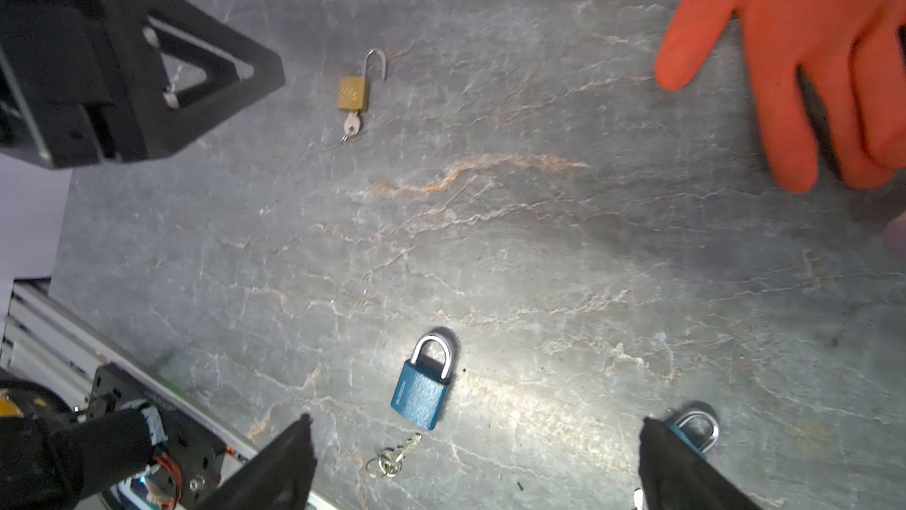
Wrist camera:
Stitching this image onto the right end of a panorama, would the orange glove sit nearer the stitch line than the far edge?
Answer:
No
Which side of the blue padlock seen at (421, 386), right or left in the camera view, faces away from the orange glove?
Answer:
Left
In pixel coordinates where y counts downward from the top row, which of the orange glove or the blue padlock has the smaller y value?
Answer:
The orange glove
